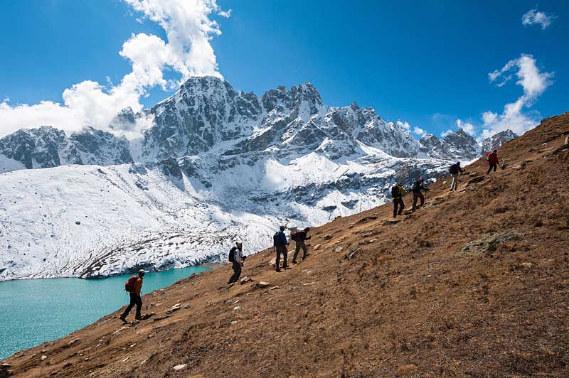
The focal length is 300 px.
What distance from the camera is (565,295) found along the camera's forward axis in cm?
788

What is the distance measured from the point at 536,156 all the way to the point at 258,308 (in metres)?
25.8

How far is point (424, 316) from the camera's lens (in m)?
9.16

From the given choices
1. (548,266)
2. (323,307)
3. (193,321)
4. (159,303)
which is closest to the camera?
(548,266)

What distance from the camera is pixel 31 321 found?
240 feet

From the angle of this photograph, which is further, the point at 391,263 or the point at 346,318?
the point at 391,263

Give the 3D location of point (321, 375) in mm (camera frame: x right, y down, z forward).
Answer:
(966, 4926, 8031)

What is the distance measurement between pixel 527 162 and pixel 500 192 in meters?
8.16

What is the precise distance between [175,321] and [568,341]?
1583cm

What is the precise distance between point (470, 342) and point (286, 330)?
603 centimetres

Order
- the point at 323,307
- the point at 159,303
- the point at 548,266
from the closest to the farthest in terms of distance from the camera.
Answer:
the point at 548,266 → the point at 323,307 → the point at 159,303

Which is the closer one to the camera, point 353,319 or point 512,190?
point 353,319

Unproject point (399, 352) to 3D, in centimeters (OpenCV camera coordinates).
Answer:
(300, 426, 795)

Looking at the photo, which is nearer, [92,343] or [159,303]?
[92,343]

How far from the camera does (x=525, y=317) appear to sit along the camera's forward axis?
7.62 metres

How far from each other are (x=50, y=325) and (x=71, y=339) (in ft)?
212

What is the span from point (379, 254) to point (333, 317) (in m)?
5.76

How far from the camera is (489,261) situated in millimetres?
10805

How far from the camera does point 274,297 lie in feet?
49.9

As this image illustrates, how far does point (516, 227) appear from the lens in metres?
12.8

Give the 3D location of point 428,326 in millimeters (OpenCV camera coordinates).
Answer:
(4085, 3903, 8633)

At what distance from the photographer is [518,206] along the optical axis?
47.9 ft

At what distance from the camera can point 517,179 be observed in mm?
18547
